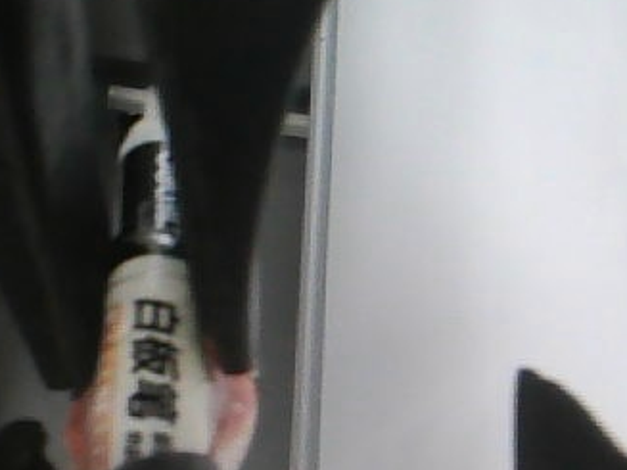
**Question:** How far back from the lens is the spot at pixel (x=175, y=158) (m)? Just the number.
**Answer:** 0.119

**Question:** Camera-to-spot at pixel (x=311, y=100) range (m)? Just the number.
**Answer:** 0.543

**Question:** Estimate the distance that separates the spot at pixel (x=520, y=0) and the spot at pixel (x=323, y=350). Report lengths in m. Just the number.
**Answer:** 0.192

**Question:** How far into the scene is the spot at pixel (x=323, y=350), counting from the camera (m)? Just the number.
**Answer:** 0.471

**Question:** Which of the spot at pixel (x=303, y=4) and the spot at pixel (x=520, y=0) is the camera farther from?
**Answer:** spot at pixel (x=520, y=0)

**Question:** which one is more distant the spot at pixel (x=81, y=279) or the spot at pixel (x=614, y=85)
**Answer:** spot at pixel (x=614, y=85)

**Question:** How far does the spot at pixel (x=311, y=100) sit from the spot at pixel (x=614, y=85) (m)? Just the number.
**Answer:** 0.196

